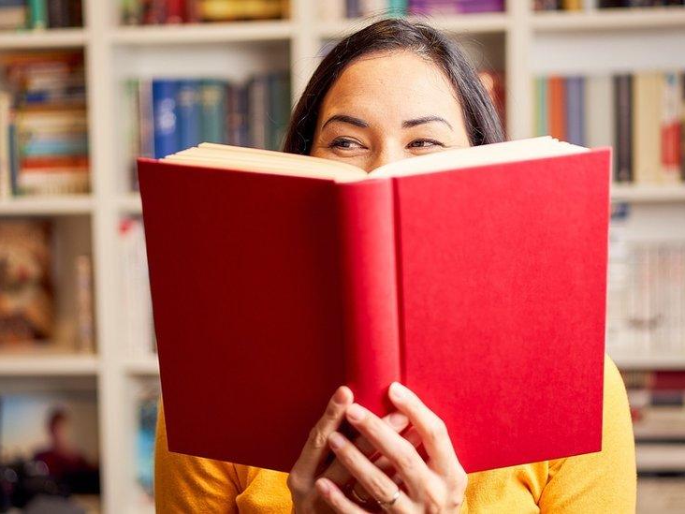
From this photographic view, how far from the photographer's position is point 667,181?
1902mm

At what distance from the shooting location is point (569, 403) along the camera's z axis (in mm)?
764

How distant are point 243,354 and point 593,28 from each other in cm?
149

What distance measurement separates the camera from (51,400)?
2242 mm

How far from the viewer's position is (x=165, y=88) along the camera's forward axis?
198cm

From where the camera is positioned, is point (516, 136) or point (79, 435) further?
point (79, 435)

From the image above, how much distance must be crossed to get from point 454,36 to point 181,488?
127 centimetres

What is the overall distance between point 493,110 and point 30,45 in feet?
4.08

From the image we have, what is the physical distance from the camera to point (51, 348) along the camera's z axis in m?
2.13

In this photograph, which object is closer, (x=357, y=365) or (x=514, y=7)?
(x=357, y=365)

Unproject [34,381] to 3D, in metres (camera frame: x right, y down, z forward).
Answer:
(-0.86, 0.35, 2.27)

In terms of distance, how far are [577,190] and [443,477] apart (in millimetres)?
293

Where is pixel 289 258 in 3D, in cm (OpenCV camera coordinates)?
(-5, 0, 72)

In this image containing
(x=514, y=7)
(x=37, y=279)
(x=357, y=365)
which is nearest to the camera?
(x=357, y=365)

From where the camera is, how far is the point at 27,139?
6.66ft

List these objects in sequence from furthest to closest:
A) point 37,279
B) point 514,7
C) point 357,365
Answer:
point 37,279, point 514,7, point 357,365

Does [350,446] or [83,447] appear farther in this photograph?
[83,447]

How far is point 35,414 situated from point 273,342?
1696mm

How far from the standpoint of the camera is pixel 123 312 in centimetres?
199

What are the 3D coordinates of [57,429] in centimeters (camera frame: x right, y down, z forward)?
(-78, 47, 222)

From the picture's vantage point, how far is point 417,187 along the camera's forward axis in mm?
689

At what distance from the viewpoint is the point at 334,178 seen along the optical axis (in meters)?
0.68

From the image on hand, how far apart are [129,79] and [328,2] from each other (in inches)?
21.5
